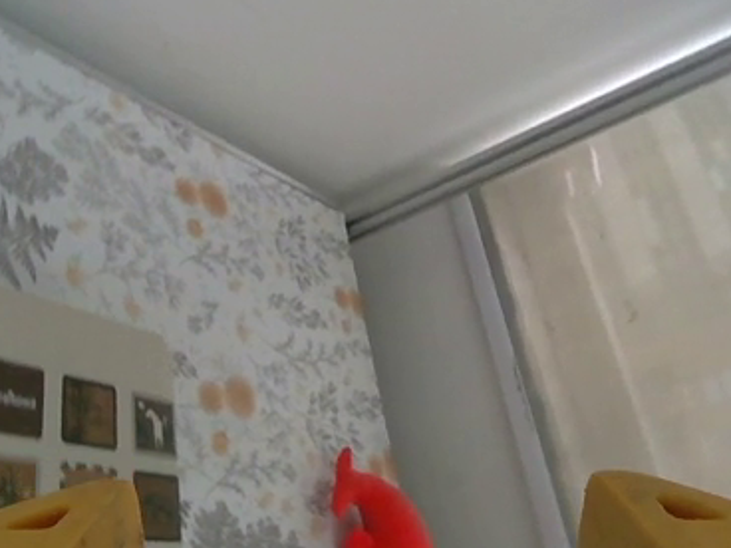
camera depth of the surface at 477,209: 42 inches
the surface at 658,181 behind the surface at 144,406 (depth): 18 inches
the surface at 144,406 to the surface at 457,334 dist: 24 inches
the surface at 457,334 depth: 41 inches
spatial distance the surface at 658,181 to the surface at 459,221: 10 inches
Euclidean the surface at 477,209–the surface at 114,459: 28 inches
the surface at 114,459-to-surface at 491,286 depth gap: 23 inches
